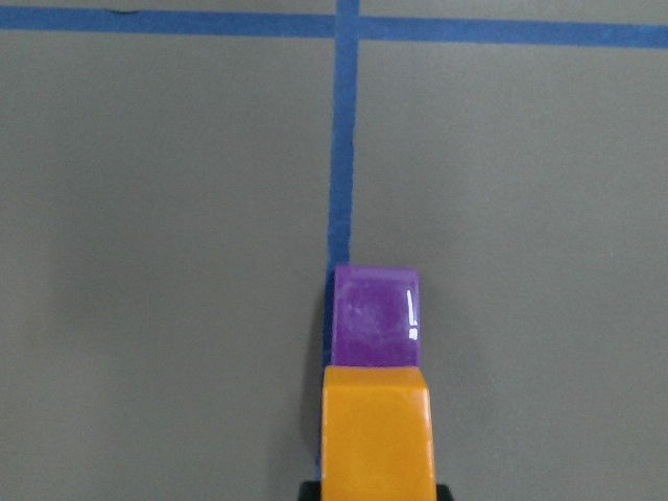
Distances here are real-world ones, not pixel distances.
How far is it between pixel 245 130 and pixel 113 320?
9.7 cm

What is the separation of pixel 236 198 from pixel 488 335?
0.120m

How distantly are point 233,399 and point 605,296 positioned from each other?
162 mm

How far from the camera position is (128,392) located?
0.664 feet

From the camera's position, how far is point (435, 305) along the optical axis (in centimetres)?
20.2

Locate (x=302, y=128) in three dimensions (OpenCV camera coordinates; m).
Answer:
(-0.014, -0.050, 0.203)

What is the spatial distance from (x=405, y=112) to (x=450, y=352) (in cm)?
10.3

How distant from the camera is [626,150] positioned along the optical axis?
0.202 m

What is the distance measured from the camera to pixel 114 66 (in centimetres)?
20.3

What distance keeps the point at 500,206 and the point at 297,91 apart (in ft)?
0.321

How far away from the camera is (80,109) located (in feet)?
0.667

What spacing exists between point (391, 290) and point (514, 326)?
0.062m

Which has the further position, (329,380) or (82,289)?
(82,289)

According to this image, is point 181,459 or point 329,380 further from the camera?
point 181,459

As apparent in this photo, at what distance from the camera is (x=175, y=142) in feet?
0.666

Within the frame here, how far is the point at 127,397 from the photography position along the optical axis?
202mm

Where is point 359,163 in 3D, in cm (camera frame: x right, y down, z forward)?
(1.0, -3.6, 20.3)

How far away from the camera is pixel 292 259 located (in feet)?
0.665

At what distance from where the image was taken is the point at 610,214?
0.202 m

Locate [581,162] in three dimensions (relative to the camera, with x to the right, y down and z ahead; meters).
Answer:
(0.104, -0.036, 0.202)
